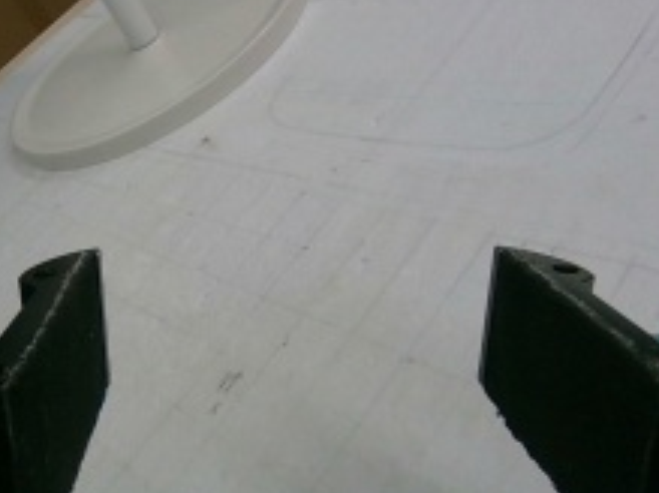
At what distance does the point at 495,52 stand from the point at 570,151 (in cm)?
7.1

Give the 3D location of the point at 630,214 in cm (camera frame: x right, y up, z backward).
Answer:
(8.1, 0.8, -19.2)

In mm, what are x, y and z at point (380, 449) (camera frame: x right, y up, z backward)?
(13, -52, -170)

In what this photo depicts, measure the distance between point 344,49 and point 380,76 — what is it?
0.039m

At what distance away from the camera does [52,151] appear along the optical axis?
0.350 metres

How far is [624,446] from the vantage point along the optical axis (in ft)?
0.254

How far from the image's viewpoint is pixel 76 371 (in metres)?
0.089

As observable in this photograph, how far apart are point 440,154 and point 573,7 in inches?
3.36

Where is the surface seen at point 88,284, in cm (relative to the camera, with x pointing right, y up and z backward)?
(-4.0, -0.6, -10.4)

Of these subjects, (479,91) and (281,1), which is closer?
(479,91)

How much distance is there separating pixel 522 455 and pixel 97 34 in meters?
0.410

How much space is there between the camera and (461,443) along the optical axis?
16.4 cm

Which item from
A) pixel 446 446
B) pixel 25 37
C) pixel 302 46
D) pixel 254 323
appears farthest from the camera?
pixel 25 37

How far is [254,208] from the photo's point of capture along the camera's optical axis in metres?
0.260

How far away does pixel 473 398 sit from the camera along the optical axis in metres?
0.171

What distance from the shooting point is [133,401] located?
0.212 m

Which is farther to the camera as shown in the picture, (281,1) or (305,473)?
(281,1)

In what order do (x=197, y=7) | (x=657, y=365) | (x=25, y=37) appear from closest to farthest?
(x=657, y=365)
(x=197, y=7)
(x=25, y=37)

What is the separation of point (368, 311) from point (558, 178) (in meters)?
0.070

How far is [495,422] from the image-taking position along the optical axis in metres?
0.164

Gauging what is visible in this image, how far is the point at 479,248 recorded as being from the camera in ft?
0.669

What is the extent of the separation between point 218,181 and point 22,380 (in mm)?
220
